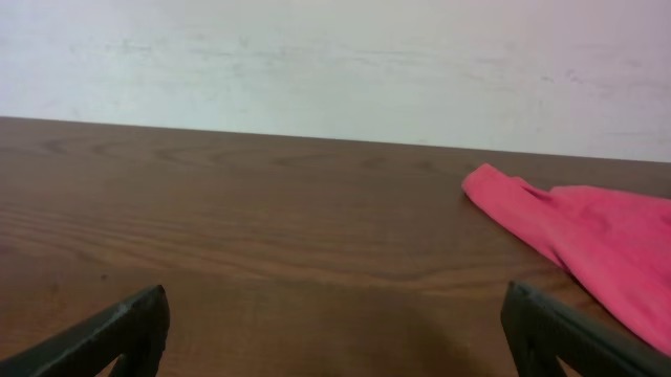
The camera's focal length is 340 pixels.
<question>Does the end effector have to travel left to line up with the pink cloth at (594, 228)? Reply YES or NO.</question>
<answer>NO.</answer>
<question>What is the projected distance from the fingertips to the pink cloth at (594, 228) along the approach direction in cm? Digits only.</question>
<answer>26.4</answer>
